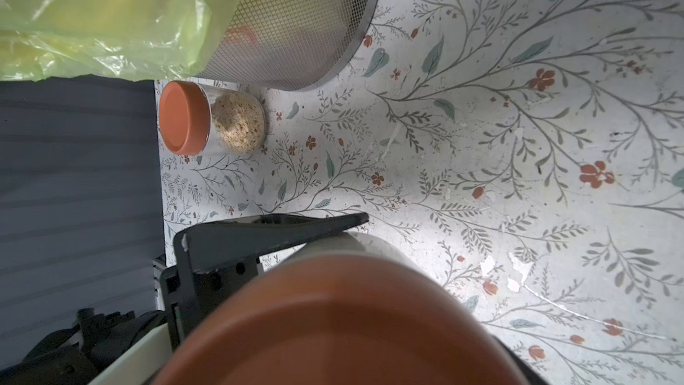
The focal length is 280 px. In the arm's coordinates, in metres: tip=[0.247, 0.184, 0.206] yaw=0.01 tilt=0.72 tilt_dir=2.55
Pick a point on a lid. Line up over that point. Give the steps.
Lid: at (183, 101)
Spot straight below the gripper: (478, 236)
Offset right in the picture ≈ -0.293 m
Offset up in the picture ≈ 0.126 m
Picture right, in the arm's axes = (cos(yaw), sin(yaw)) = (cos(0.01), sin(0.01)) = (1.000, 0.010)
Picture up, in the arm's axes = (-sin(yaw), cos(yaw)) = (-0.010, 1.000)
Move = offset right × picture right + offset up × picture up = -0.293 × (1.000, 0.010) + 0.126 × (-0.010, 1.000) = (-0.294, 0.123) m
Goal = tip + move = (0.247, 0.184) + (-0.294, 0.123) = (-0.047, 0.307) m
Distance to move = √((-0.294)² + 0.123²) = 0.319 m
Lined up to begin with (within 0.02 m)? 0.319 ≥ 0.02, so no
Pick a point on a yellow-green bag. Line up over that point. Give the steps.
Yellow-green bag: at (115, 10)
Spot straight below the gripper: (478, 236)
Offset right in the picture ≈ -0.112 m
Offset up in the picture ≈ 0.123 m
Picture right, in the arm's axes = (cos(yaw), sin(yaw)) = (cos(0.01), sin(0.01)) = (1.000, 0.010)
Picture up, in the arm's axes = (-sin(yaw), cos(yaw)) = (-0.010, 1.000)
Move = offset right × picture right + offset up × picture up = -0.112 × (1.000, 0.010) + 0.123 × (-0.010, 1.000) = (-0.113, 0.122) m
Goal = tip + move = (0.247, 0.184) + (-0.113, 0.122) = (0.134, 0.306) m
Distance to move = √((-0.113)² + 0.122²) = 0.166 m
Lined up to begin with (within 0.02 m)? 0.166 ≥ 0.02, so no
